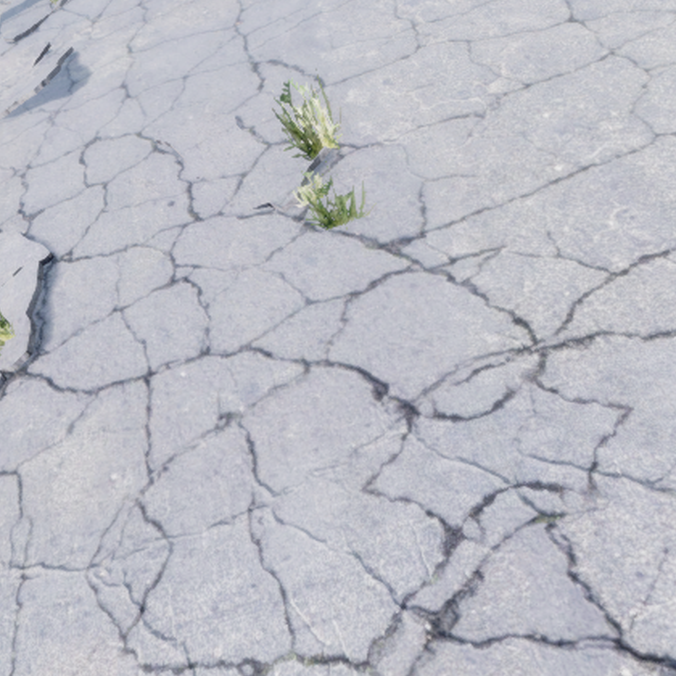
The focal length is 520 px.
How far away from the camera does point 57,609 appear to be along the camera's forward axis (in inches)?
81.5

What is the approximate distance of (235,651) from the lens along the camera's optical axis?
1855 mm

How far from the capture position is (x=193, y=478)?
225cm

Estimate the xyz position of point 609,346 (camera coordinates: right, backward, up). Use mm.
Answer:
(1107, -2158, -33)

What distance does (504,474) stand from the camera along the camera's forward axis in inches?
78.0

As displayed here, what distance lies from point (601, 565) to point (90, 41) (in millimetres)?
6062

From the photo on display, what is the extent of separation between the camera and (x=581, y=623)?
1.69 meters

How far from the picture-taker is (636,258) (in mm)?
2350

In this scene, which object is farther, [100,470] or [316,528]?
[100,470]

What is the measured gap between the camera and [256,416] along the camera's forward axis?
234 cm

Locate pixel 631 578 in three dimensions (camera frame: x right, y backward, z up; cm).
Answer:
(95, -173, -78)

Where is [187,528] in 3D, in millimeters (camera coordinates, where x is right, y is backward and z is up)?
(-627, -2131, -787)

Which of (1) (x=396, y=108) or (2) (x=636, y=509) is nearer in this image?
(2) (x=636, y=509)

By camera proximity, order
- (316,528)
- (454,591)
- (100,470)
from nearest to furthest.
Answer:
(454,591), (316,528), (100,470)

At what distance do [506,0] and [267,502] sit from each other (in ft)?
12.5

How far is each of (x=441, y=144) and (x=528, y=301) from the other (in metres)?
1.23

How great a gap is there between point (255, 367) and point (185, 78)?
301 centimetres

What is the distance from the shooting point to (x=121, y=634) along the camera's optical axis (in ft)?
6.45

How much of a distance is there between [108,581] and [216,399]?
33.7 inches

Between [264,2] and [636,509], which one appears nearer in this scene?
[636,509]

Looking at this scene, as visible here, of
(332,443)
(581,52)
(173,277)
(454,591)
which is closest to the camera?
(454,591)

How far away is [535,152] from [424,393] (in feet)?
5.15

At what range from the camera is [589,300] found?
229 cm
